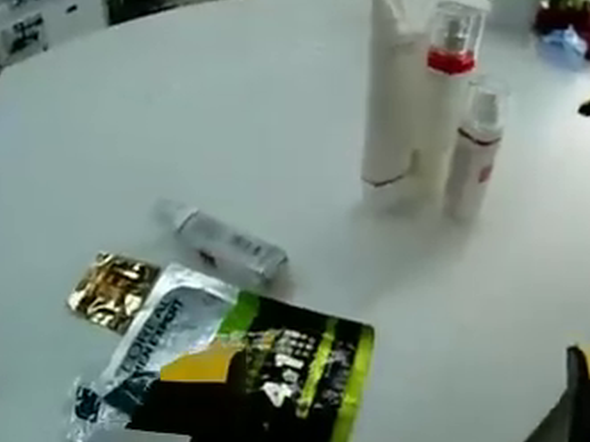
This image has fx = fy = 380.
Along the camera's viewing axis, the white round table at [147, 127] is 441 mm out.
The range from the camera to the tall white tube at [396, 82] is 230 mm.
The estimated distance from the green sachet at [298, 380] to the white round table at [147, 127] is 360 mm.
